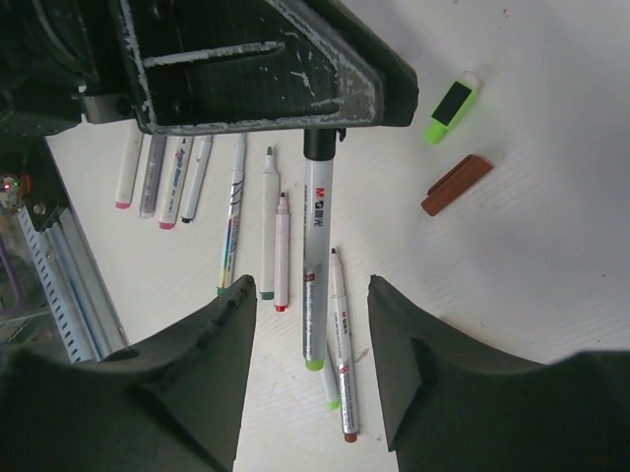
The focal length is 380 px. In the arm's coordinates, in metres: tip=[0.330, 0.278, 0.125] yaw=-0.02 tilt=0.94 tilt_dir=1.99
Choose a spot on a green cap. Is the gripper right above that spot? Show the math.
Green cap: pixel (436, 132)
Spot straight below the gripper: (312, 284)
Gap right in the image ≈ 0.026 m
Gap up in the image ≈ 0.074 m
Image right, in the arm's axes = (cos(yaw), sin(yaw)) = (cos(-0.02), sin(-0.02)) = (1.000, -0.020)
Image up, in the arm's axes = (-sin(yaw), cos(yaw)) = (0.020, 1.000)
Move = gap right × image right + gap up × image up = 0.026 × (1.000, -0.020) + 0.074 × (0.020, 1.000) = (0.027, 0.073) m
Goal = tip + move = (0.330, 0.278) + (0.027, 0.073) = (0.357, 0.351) m
Distance to move = √(0.027² + 0.073²) = 0.078 m
Lined up (within 0.02 m)? 0.078 ≥ 0.02, so no
